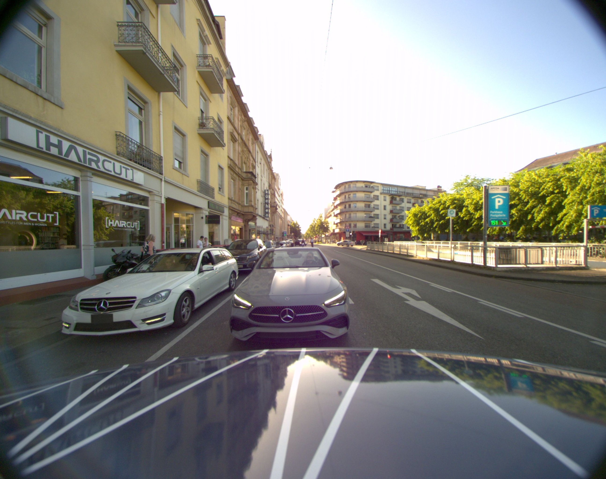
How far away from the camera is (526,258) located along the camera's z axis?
9.45m

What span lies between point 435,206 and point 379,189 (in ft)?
117

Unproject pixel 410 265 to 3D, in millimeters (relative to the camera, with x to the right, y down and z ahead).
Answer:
(6752, 1488, 13484)

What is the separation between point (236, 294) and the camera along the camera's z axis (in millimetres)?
3464

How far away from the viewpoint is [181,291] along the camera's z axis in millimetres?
4074

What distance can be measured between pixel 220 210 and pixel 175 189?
5831 mm

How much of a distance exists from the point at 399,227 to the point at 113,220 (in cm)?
6695

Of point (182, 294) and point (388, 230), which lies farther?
point (388, 230)

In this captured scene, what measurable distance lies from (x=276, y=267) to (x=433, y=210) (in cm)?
3170

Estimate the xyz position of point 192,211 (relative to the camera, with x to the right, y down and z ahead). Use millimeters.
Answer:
(-7377, -2018, 14069)

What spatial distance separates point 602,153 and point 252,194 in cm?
2760

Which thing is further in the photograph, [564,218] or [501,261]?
[564,218]

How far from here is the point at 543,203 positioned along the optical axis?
1747cm

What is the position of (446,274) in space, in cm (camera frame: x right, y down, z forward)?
(686, 155, 1023)

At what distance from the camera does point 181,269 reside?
6249mm

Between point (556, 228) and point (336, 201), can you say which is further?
point (336, 201)

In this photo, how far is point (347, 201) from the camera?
61.6 meters

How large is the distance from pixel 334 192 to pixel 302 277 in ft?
243

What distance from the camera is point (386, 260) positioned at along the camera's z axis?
1619cm

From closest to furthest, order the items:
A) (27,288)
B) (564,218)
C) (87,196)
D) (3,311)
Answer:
(3,311), (27,288), (87,196), (564,218)

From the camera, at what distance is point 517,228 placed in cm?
1988

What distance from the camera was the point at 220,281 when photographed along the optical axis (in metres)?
5.75

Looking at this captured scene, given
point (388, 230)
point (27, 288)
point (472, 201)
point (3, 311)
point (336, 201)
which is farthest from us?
point (336, 201)
